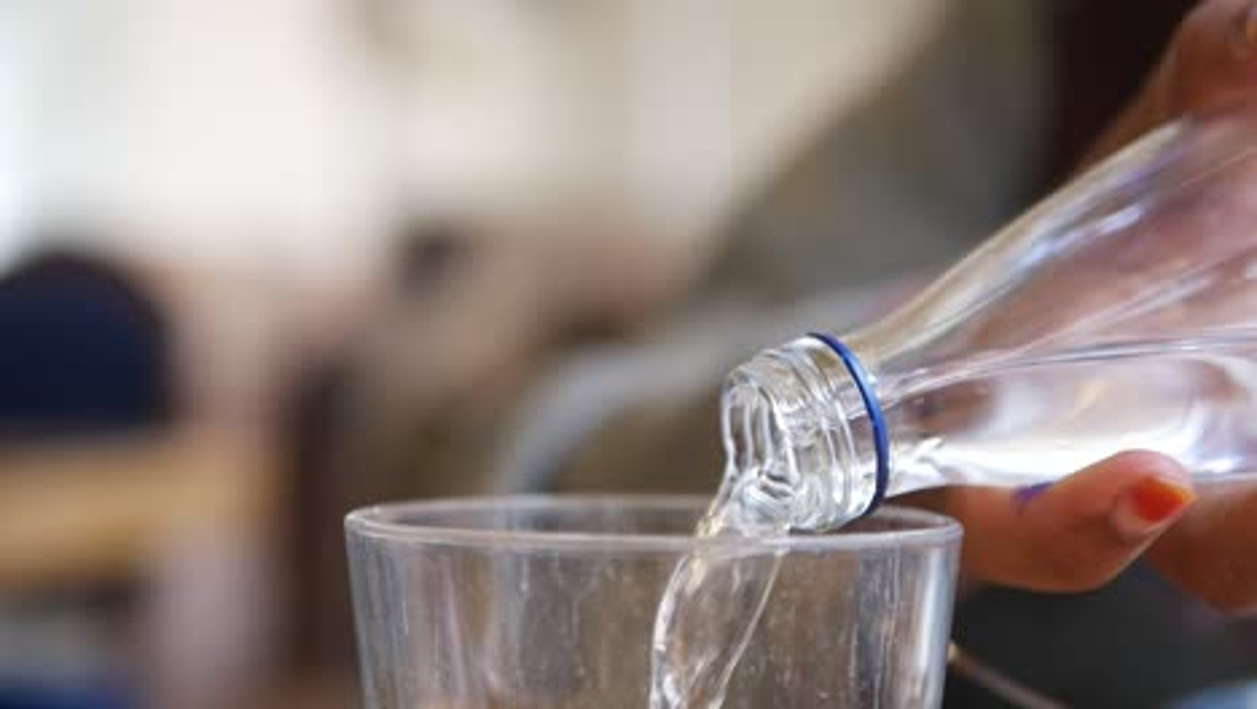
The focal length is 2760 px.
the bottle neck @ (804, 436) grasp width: 2.8 cm
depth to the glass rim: 38.1 cm
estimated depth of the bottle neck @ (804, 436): 40.5 cm
